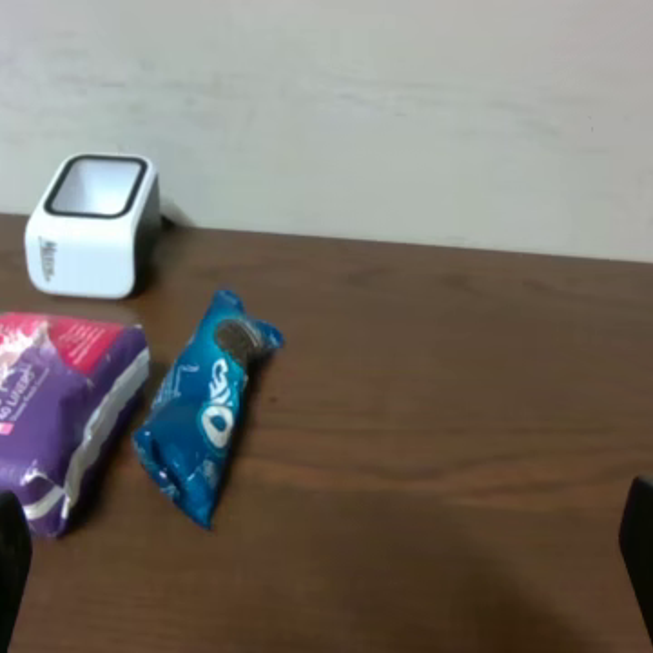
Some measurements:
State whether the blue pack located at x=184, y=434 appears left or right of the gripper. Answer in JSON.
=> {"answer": "left"}
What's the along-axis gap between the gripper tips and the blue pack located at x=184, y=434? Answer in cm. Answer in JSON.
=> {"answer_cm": 17.9}
